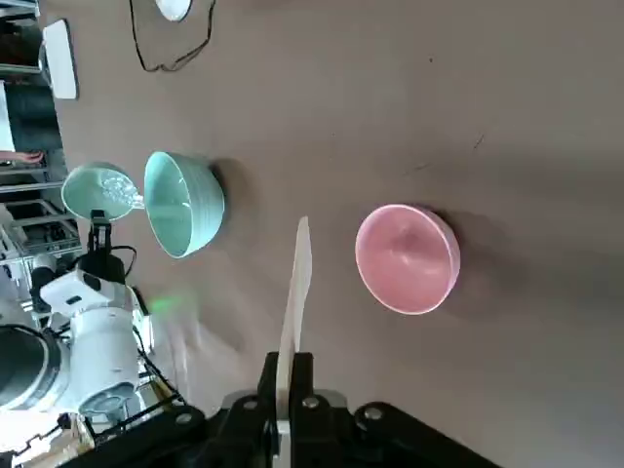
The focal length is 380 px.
As far as I can tell, the surface at (x=277, y=388) is 119 mm from the camera.
The surface at (x=427, y=22) appears at a camera distance of 384 mm.
The surface at (x=545, y=440) sits 386 mm from the camera.
How much farther the surface at (x=174, y=384) is than the surface at (x=185, y=157) from the camera: 497 mm.
Relative to the camera, the surface at (x=246, y=19) sits at a depth of 581 mm.
The camera depth at the surface at (x=254, y=303) is 732 mm.
